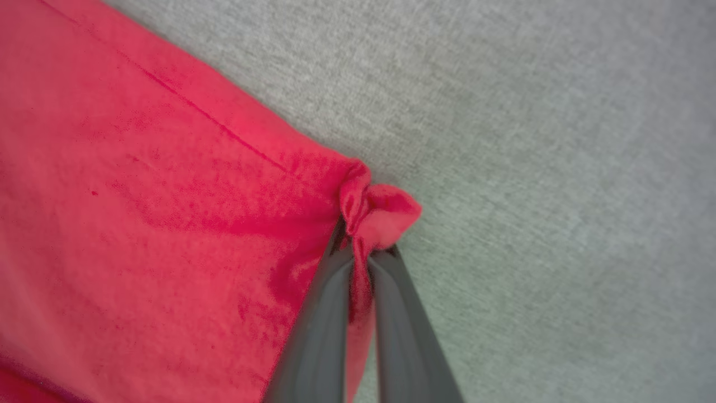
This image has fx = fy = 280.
Q: What is the depth value of the spot at <608, 134>? Use a full sentence.
A: The distance from the camera to the spot at <608, 134> is 9 centimeters.
Q: What's the z-distance of the spot at <277, 163> from the camera? Tell me briefly.
A: The depth of the spot at <277, 163> is 9 centimeters.
Q: distance from the spot at <279, 50> to the spot at <551, 370>? Use a full sentence.
A: The actual distance between the spot at <279, 50> and the spot at <551, 370> is close to 16 centimeters.
Q: how far is it the spot at <108, 200> to the spot at <234, 95>
Use a full sentence.
A: The spot at <108, 200> and the spot at <234, 95> sit about 6 centimeters from each other.
Q: The spot at <551, 370> and the spot at <279, 50>: which one is nearer to the camera? Use a full sentence.
A: Of the spot at <551, 370> and the spot at <279, 50>, nearest the camera position is the spot at <279, 50>.
Q: What's the z-distance of the spot at <122, 314> from the camera? Tell me briefly.
A: The depth of the spot at <122, 314> is 10 centimeters.
